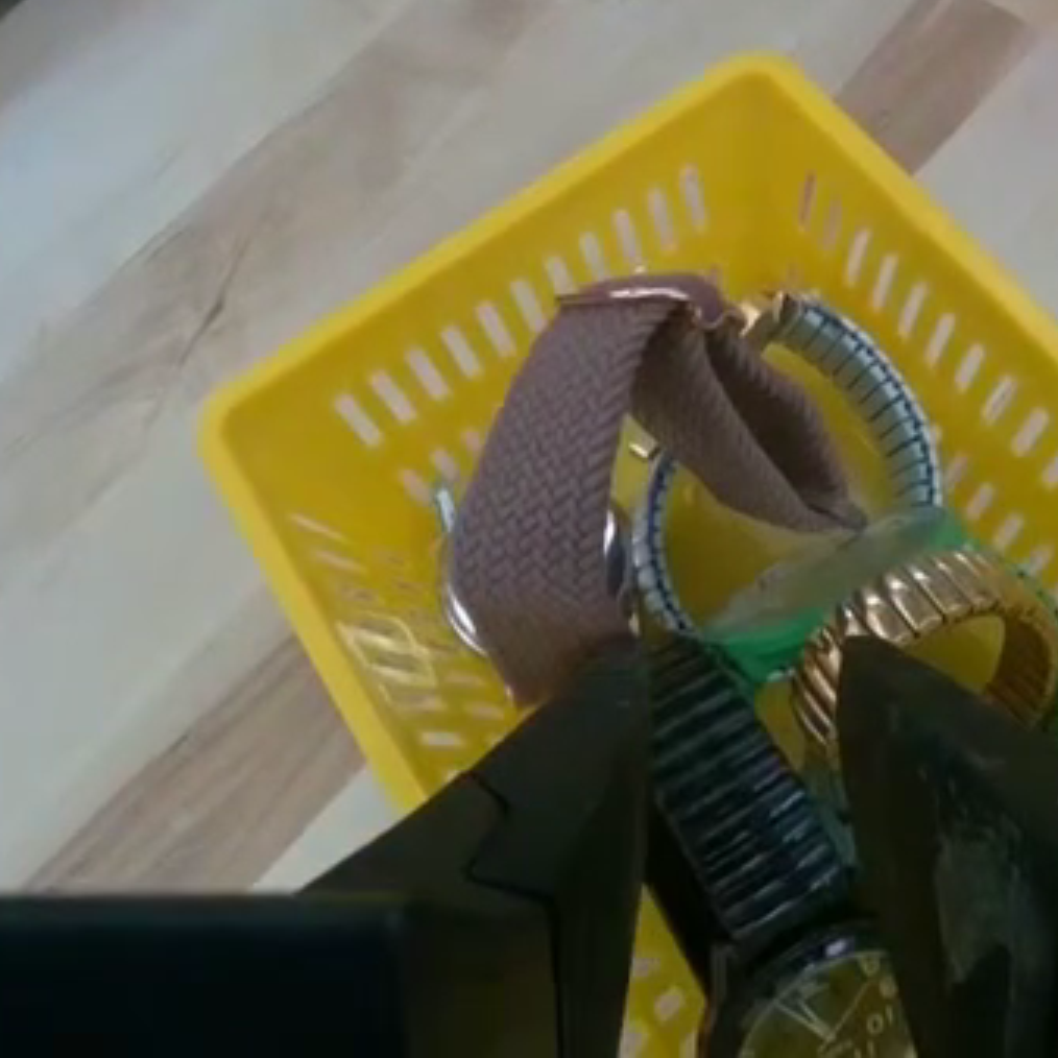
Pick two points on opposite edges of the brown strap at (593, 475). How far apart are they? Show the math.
True span ≈ 5.3 cm
Endpoints: (451, 553), (781, 373)
Span in pixels = √((781 - 451)² + (553 - 373)²) = 376 px
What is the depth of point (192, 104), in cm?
25.5
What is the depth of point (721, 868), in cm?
12.8
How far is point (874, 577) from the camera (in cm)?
13.4
